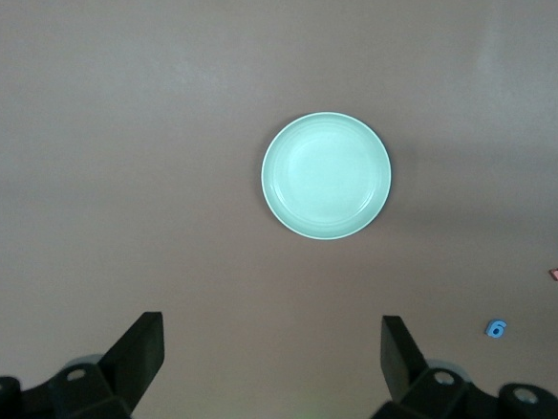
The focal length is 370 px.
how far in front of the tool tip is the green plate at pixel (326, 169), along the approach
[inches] 17.1 inches.
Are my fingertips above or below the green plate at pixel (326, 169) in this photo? Below.
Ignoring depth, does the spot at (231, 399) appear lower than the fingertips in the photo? Yes.
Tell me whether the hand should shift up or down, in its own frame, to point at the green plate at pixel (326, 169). Up.
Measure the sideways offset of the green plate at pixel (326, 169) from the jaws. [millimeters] Right: 57 millimeters.
